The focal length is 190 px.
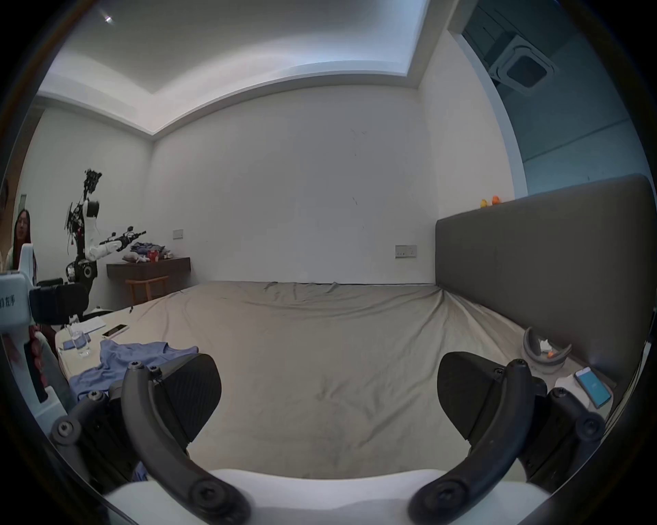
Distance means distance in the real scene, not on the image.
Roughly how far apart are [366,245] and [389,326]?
0.835 meters

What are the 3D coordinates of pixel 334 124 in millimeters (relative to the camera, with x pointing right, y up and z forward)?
(52, 1157, 1363)

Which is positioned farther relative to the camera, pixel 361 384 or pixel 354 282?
pixel 354 282

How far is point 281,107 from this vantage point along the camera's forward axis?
1.395 meters

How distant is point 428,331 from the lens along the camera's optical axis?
2.003 ft

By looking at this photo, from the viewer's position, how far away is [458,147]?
910 mm

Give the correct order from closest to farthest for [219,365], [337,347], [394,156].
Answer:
[219,365] < [337,347] < [394,156]

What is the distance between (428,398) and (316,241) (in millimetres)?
1286

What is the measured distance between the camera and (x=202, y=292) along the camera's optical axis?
3.848 ft

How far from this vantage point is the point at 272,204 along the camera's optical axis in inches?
58.48

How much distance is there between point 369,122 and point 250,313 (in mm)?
1655

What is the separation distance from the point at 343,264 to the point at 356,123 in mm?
1184

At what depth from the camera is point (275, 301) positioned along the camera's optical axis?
1.024 m

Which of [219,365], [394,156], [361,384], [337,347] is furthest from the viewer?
[394,156]

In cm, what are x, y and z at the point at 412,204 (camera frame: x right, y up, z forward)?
(64.6, 44.5, 135.9)

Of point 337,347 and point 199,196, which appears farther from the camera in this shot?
point 199,196

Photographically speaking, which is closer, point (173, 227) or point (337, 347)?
point (337, 347)

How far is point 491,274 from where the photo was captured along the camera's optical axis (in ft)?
2.210

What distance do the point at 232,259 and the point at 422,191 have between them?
1.681 metres

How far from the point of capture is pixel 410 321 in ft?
2.345

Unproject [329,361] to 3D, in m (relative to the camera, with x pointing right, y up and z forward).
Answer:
(0.003, -0.269, 0.488)

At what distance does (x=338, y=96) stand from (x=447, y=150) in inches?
41.81

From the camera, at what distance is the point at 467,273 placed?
89.5cm
